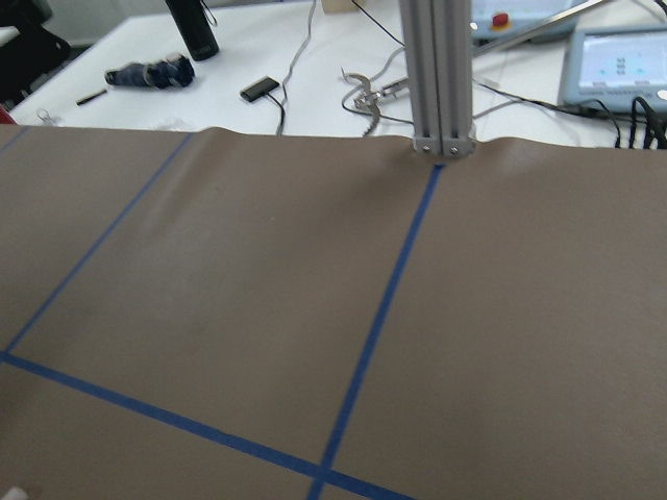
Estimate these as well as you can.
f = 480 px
Report the depth value at point (303, 443).
1. 0.64 m
2. 0.38 m
Answer:
2
How far away from the viewer does point (428, 300) sit?
1. 0.66 m
2. 0.41 m
Answer:
2
How far from the camera would you say point (136, 436) is?
1. 0.19 m
2. 0.41 m
Answer:
2
How far off is point (319, 358) from point (197, 297)?
1. 0.14 m
2. 0.30 m
Answer:
1
